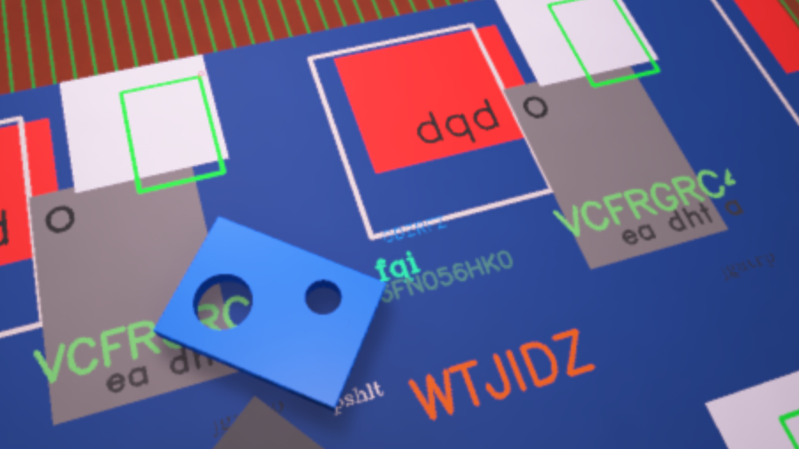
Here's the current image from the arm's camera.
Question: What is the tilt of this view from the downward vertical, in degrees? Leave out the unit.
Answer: 27

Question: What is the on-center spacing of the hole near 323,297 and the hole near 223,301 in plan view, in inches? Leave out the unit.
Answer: 1.7

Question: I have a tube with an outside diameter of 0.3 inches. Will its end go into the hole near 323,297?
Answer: Yes

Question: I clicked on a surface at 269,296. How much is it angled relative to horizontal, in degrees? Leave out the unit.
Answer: 0

